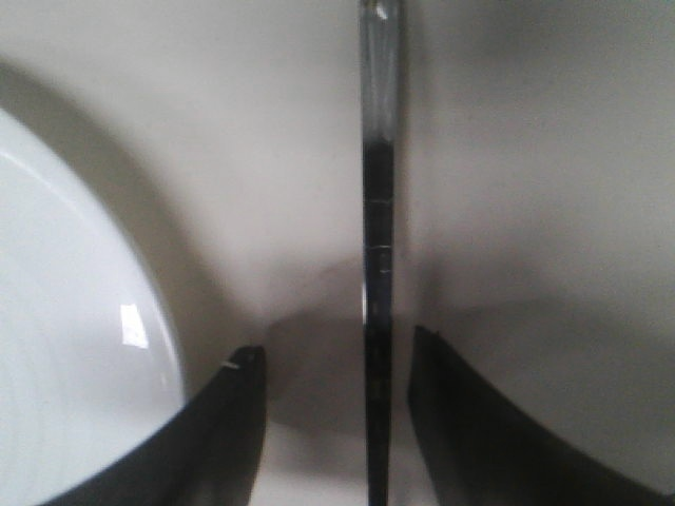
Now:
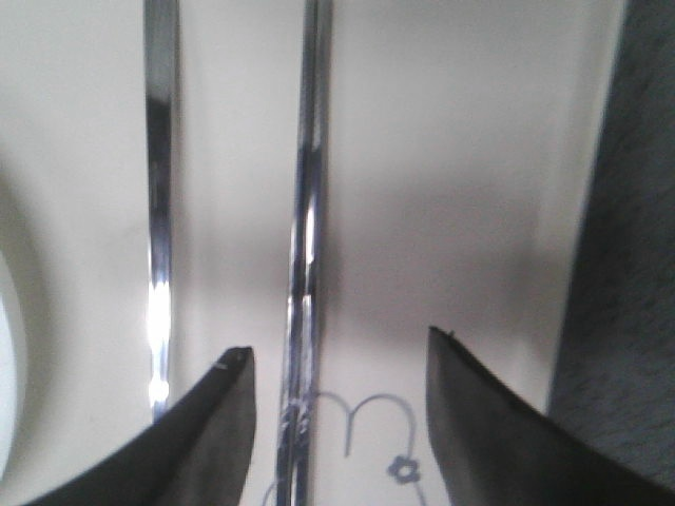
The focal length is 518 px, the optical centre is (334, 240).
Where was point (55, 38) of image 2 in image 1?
[231, 29]
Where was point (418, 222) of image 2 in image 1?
out of view
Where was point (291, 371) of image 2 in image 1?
hidden
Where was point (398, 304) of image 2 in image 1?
out of view
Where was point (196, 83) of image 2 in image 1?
[411, 73]
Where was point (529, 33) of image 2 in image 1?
out of view
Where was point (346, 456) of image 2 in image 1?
out of view
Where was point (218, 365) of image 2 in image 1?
on the gripper
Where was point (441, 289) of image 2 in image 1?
out of view
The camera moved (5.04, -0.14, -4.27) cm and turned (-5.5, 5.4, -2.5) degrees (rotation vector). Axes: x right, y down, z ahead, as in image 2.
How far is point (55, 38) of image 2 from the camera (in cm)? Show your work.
In image 1: (231, 29)
Lens distortion: small
Corrected for the turn = (231, 29) rotated by (5.5, -5.4, 2.5) degrees = (184, -43)
Shift in x = 184 − 55 = 129 px
Pixels from centre = 184 − 334 = -150 px
Depth = (focal length × move right − pixels from centre × move ahead) ÷ shift = (518 × 5.04 − (-150) × (-4.27)) ÷ 129 = (2610.72 − 640.5) ÷ 129 = 1970.22 ÷ 129 = 15.3 cm
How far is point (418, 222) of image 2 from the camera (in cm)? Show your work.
In image 1: out of view, so can't triangulate
Depth by eye ≈ 16.8 cm
